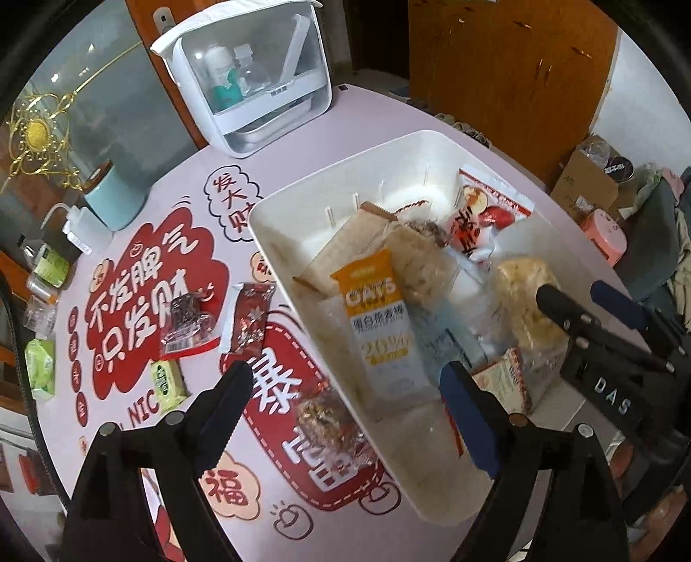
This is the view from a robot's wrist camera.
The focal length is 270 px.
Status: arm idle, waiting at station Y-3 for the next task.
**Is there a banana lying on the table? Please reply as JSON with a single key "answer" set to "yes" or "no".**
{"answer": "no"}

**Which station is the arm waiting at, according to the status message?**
Y-3

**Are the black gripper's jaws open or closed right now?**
Open

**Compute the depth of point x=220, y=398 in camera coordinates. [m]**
approximately 0.082 m

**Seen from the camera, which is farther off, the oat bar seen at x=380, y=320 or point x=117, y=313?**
point x=117, y=313

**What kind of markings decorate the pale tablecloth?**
Chinese characters on red shapes

